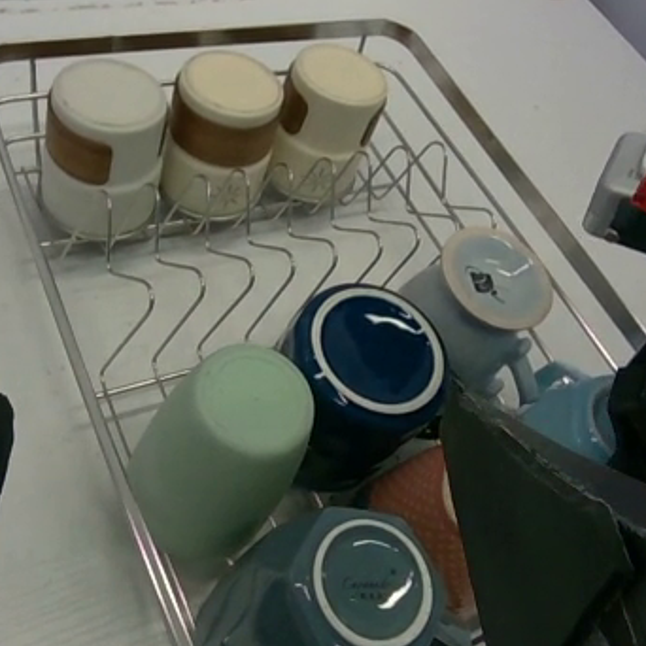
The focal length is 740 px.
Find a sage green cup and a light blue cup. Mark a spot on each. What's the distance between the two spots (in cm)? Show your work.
Sage green cup: at (216, 459), depth: about 29.0 cm
Light blue cup: at (569, 412), depth: about 34.7 cm
Offset across the image: about 16.4 cm
Depth offset = 34.7 - 29.0 = 5.7 cm
Total distance = sqrt(offset across the image^2 + depth offset^2) = sqrt(16.4^2 + 5.7^2) = 17.4 cm
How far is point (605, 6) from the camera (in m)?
0.912
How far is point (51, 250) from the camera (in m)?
0.470
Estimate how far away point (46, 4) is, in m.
0.608
